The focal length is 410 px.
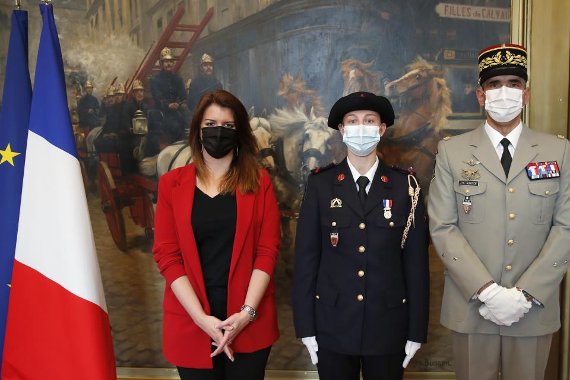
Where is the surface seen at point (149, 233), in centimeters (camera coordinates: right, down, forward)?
(-106, 34, 320)

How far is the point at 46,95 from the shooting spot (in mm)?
2389

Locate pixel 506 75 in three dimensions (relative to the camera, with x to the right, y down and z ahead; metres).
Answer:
(1.12, -0.58, 2.06)

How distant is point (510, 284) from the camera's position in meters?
2.02

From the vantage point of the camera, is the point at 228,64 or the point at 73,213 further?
the point at 228,64

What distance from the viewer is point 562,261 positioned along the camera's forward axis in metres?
1.97

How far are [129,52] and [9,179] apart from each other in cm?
127

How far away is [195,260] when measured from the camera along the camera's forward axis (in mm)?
2008

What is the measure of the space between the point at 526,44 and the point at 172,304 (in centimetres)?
289

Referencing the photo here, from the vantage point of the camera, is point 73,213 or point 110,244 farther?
point 110,244

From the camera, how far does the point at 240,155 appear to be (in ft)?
7.35

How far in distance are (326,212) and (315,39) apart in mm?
1549

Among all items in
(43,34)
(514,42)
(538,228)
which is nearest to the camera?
(538,228)

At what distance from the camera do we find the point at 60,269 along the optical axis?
232 centimetres

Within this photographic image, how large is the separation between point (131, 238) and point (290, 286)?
1.29 m

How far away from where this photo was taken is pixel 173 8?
3098 mm

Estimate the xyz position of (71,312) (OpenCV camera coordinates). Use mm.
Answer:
(-1208, 690, 2320)

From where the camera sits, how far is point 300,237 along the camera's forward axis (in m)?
2.05

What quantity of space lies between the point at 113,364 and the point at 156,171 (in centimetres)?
138

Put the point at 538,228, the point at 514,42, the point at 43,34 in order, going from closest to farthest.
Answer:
the point at 538,228
the point at 43,34
the point at 514,42

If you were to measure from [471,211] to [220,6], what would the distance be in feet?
7.47

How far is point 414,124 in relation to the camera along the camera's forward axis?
9.89ft
